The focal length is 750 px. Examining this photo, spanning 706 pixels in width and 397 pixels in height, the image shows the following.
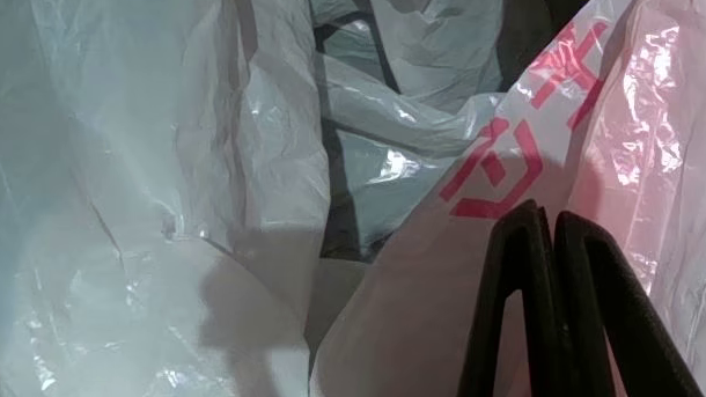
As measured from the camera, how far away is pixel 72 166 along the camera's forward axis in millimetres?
161

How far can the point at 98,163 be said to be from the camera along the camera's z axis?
0.162 meters

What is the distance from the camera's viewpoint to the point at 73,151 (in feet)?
0.534

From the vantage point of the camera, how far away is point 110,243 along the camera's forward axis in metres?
0.154

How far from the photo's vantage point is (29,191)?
156 millimetres
